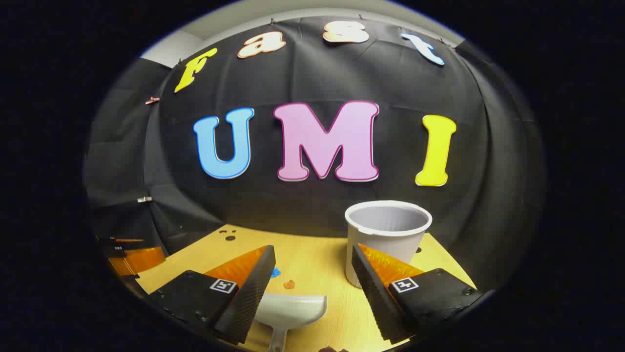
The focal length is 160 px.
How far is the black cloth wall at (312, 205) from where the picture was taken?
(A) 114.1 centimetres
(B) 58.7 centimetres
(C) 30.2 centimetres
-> (B) 58.7 centimetres
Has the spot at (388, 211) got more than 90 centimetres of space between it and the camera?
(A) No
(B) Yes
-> (A) No
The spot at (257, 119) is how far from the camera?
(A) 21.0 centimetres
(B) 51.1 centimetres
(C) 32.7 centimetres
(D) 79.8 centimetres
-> (B) 51.1 centimetres
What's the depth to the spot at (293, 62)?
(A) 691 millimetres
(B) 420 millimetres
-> (B) 420 millimetres
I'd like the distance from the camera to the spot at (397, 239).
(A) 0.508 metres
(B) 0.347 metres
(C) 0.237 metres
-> (C) 0.237 metres
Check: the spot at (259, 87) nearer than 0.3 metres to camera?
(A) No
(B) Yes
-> (A) No
